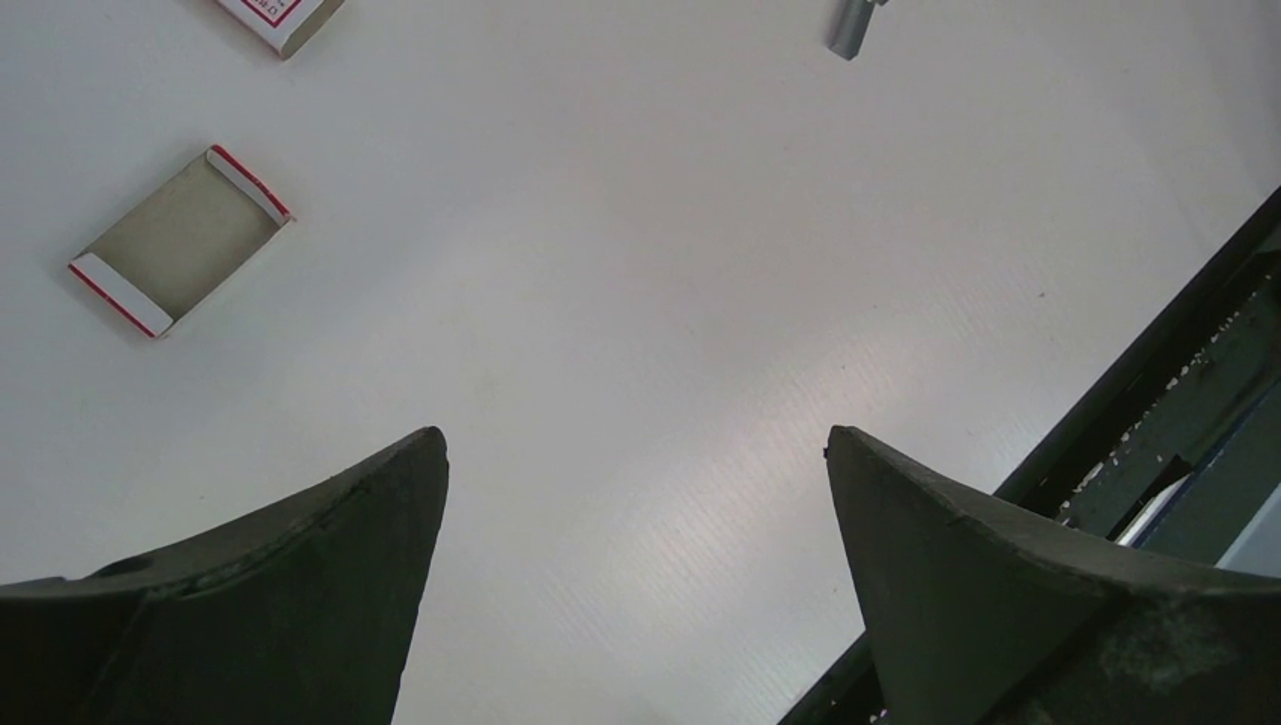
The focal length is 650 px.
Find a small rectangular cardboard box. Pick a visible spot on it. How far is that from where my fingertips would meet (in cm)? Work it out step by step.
Where the fingertips would meet: pixel (636, 444), depth ~ 14.9 cm
Small rectangular cardboard box: pixel (210, 218), depth ~ 25.1 cm
Ahead = object depth - fingertip depth = 25.1 - 14.9 = 10.2 cm
Right of the fingertips ~ -16.7 cm
Down from the fingertips ~ -7.6 cm
Total distance = sqrt(ahead**2 + right**2 + down**2) = sqrt(10.2**2 + (-16.7)**2 + (-7.6)**2) = 21.0 cm
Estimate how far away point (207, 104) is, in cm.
25.2
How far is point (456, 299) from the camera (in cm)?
28.2
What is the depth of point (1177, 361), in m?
0.418
